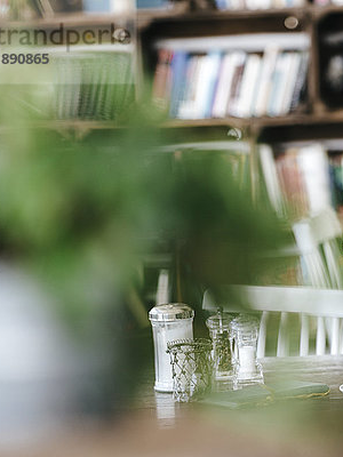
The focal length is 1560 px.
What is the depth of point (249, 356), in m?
2.306
